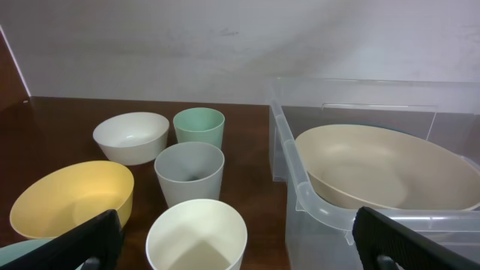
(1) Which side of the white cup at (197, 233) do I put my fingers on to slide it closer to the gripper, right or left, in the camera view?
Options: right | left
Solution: left
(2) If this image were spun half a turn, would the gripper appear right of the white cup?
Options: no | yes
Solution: no
